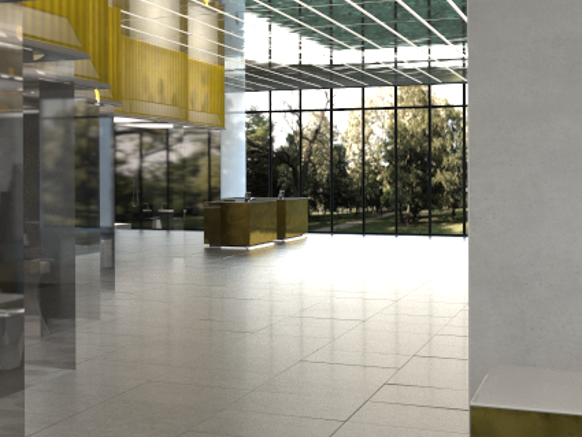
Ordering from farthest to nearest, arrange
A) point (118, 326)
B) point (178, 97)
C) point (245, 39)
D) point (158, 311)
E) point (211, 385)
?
1. point (178, 97)
2. point (245, 39)
3. point (158, 311)
4. point (118, 326)
5. point (211, 385)

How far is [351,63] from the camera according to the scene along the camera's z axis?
39409 millimetres

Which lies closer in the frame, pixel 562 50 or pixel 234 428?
pixel 562 50

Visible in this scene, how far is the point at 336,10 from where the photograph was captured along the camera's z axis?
26383 millimetres

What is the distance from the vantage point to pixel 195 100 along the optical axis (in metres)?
36.2

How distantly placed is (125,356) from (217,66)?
930 inches

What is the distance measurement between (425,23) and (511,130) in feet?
65.6

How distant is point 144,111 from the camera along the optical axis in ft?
101

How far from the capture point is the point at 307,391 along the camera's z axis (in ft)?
45.6

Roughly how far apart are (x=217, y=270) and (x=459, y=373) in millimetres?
15275

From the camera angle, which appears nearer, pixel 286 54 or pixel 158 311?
pixel 158 311

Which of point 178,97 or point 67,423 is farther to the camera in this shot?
point 178,97

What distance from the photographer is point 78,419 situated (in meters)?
11.6

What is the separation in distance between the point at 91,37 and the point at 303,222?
29.2 metres

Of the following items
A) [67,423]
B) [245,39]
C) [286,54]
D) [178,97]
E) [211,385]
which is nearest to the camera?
[67,423]

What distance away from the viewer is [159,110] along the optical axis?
32001 millimetres

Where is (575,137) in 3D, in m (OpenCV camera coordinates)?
(2.03, -0.62, 10.04)

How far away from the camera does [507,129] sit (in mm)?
10135

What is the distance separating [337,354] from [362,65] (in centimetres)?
2424

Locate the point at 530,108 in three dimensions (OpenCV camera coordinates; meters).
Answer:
(1.74, -0.86, 10.10)

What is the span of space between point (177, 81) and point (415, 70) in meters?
11.7

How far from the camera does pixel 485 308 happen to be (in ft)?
33.5

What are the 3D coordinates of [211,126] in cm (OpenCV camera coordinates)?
(-242, -287, 3778)
